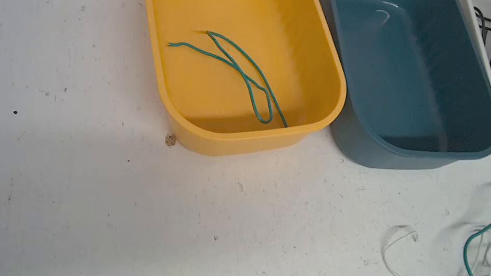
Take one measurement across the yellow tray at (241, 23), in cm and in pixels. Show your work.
Actual size ≈ 17.6 cm
Opposite edges: (151, 39), (321, 10)
Apparent size = √((321 − 151)² + (39 − 10)²) = 172 px
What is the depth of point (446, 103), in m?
0.396
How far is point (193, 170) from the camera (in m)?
0.316
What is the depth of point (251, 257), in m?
0.299
